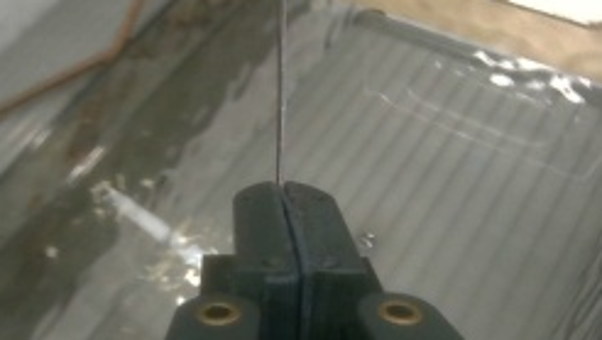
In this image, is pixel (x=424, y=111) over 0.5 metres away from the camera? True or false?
False
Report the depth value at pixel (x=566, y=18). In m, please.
0.253
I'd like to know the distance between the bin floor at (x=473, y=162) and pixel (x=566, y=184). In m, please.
0.038
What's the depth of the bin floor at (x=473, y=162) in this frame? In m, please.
0.251
